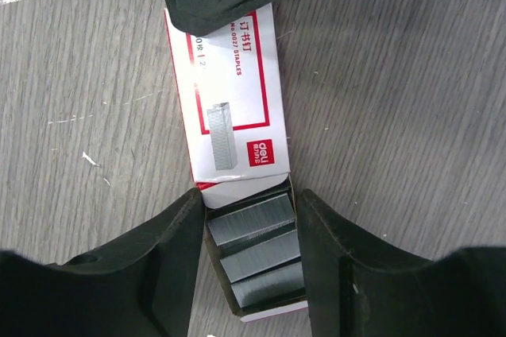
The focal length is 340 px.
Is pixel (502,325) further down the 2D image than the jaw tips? yes
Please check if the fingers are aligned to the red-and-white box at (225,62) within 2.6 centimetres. no
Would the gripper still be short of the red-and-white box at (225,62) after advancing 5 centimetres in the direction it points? no
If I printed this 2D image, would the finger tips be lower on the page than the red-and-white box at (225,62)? yes
